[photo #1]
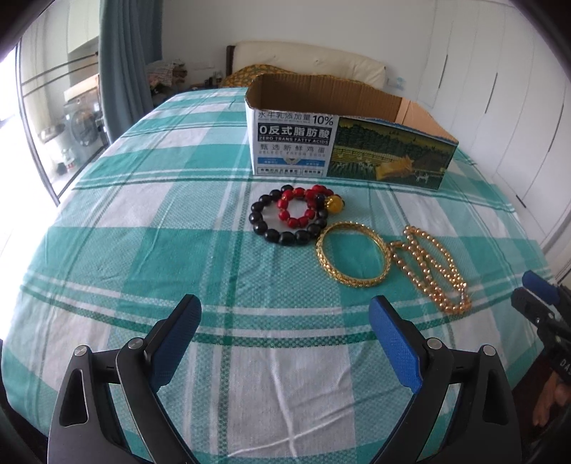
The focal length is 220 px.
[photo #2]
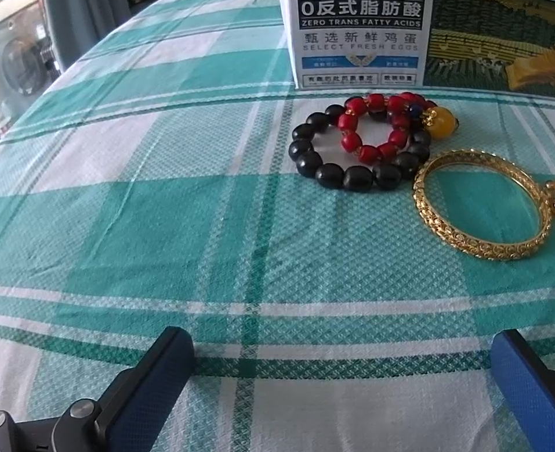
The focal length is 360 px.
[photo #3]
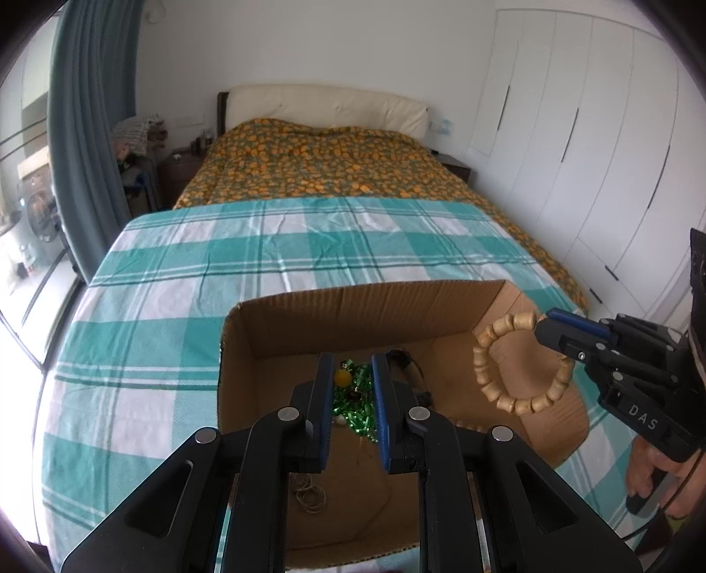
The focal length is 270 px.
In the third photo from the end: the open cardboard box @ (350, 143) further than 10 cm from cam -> Yes.
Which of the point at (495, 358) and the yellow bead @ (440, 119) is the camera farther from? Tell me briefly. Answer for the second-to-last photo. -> Probably the yellow bead @ (440, 119).
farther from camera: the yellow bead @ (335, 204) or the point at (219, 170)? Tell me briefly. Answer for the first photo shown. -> The farther one is the point at (219, 170).
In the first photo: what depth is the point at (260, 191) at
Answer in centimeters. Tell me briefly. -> The point at (260, 191) sits about 22.9 cm away.
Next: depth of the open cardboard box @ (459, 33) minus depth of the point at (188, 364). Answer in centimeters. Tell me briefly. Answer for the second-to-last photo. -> The open cardboard box @ (459, 33) sits 7.3 cm further back.
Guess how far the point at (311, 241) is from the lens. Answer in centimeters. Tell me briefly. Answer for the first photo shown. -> Estimated at 18.7 cm.
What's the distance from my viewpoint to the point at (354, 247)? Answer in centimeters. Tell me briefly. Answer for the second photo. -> Around 13.8 cm.
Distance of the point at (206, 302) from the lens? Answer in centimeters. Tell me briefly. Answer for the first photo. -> That's 14.3 cm.
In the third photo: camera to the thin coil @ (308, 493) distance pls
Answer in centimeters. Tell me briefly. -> Around 17.7 cm.
